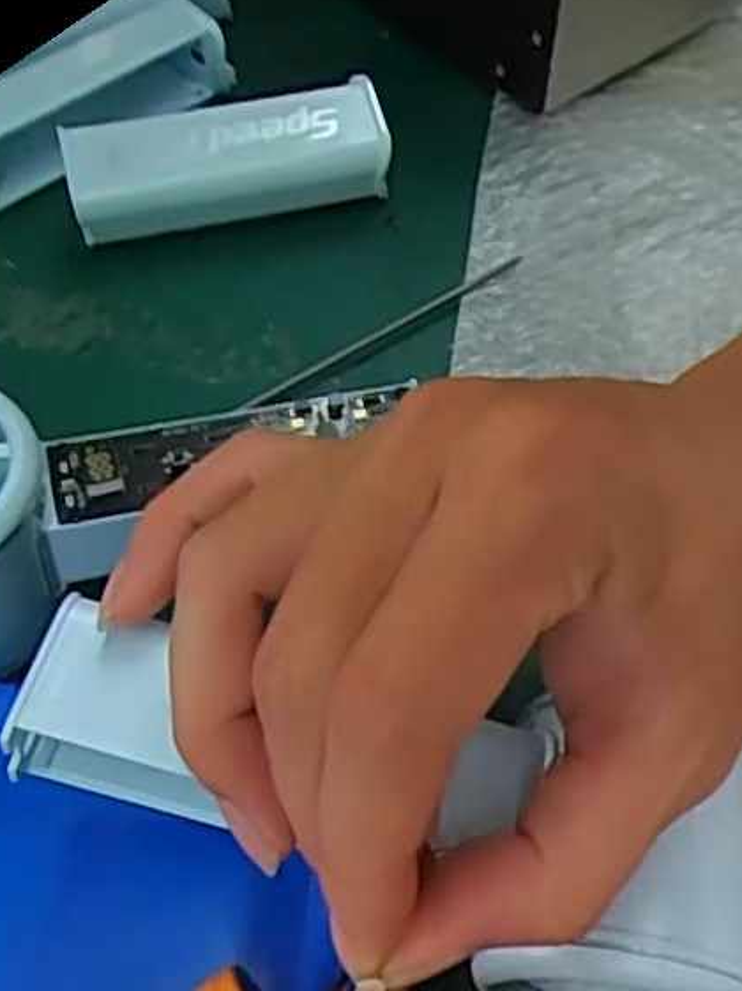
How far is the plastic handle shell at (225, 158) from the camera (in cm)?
34.4
